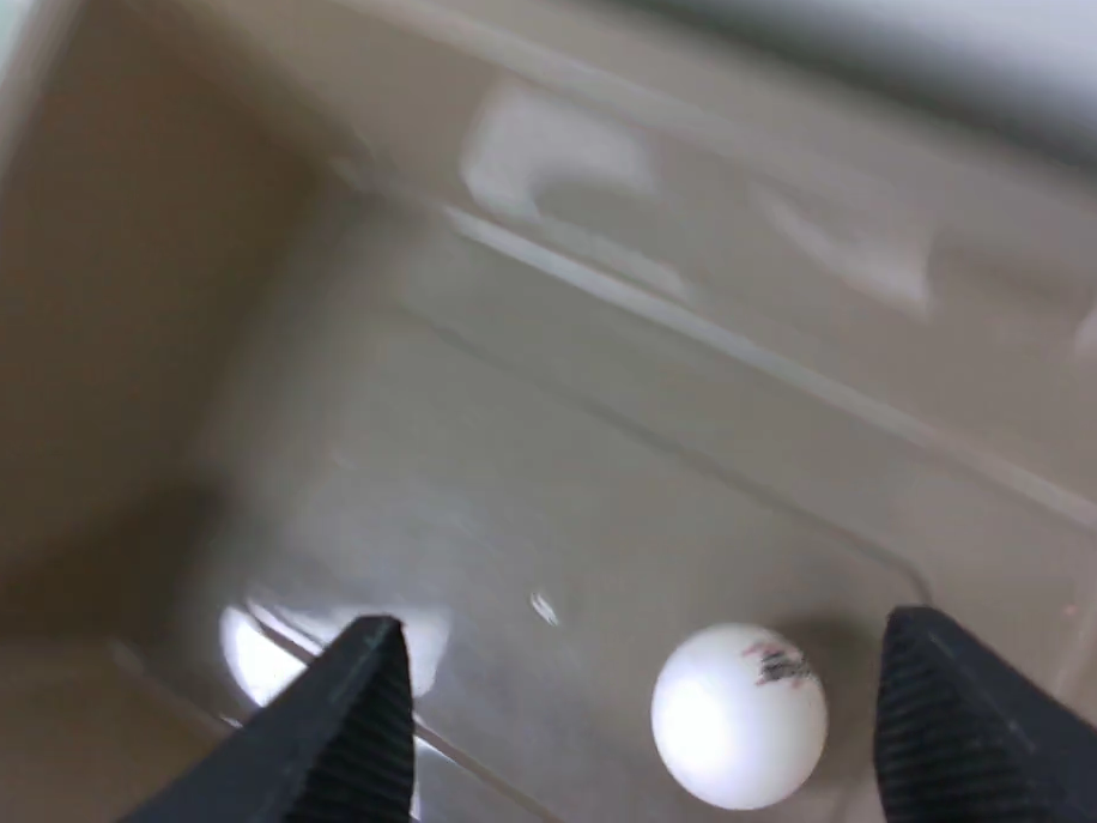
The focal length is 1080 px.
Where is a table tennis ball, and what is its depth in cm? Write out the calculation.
Pixel: (738, 707)
Edge pixels: (652, 716), (826, 716)
Size in the image = 826 - 652 = 174 px
Real size ≈ 3.9 cm
Depth = focal length * real size / size in the image = 1080 * 3.9 / 174 = 24.2 cm
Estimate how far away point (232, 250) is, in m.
0.303
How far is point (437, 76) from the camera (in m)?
0.249
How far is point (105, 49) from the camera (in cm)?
25.2
